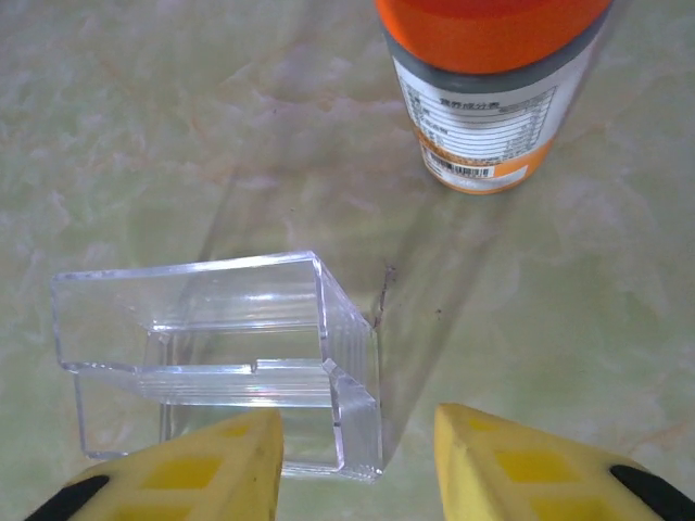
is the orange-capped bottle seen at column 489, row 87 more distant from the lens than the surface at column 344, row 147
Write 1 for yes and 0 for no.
0
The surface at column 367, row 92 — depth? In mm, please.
about 195 millimetres
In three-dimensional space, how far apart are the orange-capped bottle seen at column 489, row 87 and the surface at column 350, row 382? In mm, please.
about 97 millimetres
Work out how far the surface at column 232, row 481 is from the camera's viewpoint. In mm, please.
about 62 millimetres
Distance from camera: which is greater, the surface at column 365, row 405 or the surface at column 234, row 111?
the surface at column 234, row 111
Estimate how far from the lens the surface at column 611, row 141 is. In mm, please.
about 163 millimetres
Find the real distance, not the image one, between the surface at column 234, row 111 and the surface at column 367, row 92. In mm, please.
about 70 millimetres
